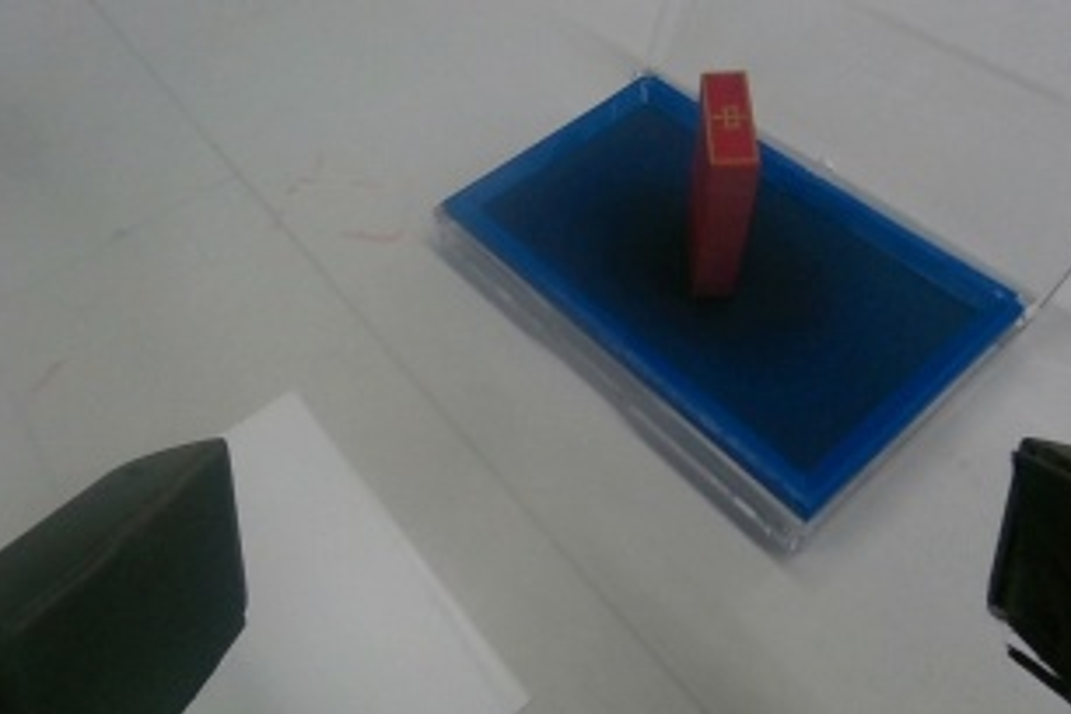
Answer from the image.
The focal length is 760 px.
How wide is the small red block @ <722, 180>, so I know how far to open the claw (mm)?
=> 13mm, roughly.
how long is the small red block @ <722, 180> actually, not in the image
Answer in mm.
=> 51mm or so.
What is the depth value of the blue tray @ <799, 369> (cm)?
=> 18.1cm from the camera.
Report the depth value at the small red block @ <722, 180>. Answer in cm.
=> The depth is 16.1cm.
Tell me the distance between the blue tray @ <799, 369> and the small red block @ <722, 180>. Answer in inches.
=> I'd say 1.9in.
